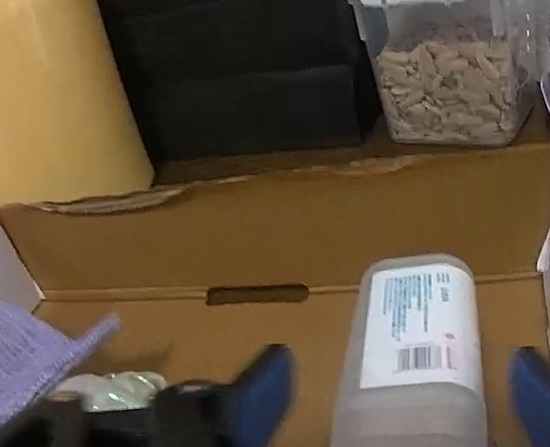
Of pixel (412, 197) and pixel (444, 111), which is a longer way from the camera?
Pixel (444, 111)
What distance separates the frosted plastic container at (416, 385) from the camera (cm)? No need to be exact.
Approximately 15 centimeters
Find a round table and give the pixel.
Not in this picture
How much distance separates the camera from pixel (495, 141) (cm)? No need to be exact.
Approximately 40 centimeters
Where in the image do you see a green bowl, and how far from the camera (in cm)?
No green bowl in view
